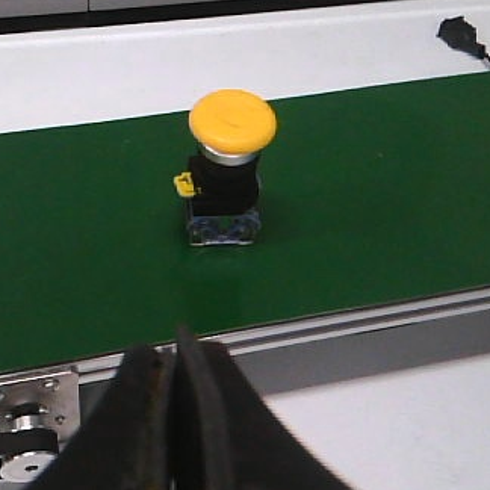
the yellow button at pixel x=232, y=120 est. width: 3.7 cm
